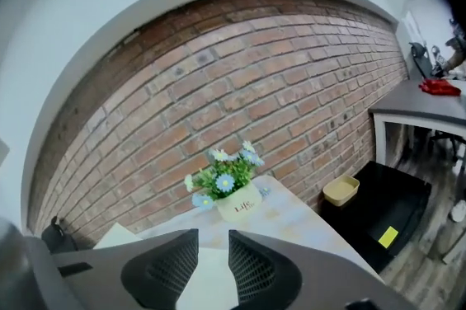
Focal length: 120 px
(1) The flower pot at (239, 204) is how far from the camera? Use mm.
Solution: About 295 mm.
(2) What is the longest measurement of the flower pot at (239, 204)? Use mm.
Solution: About 116 mm.
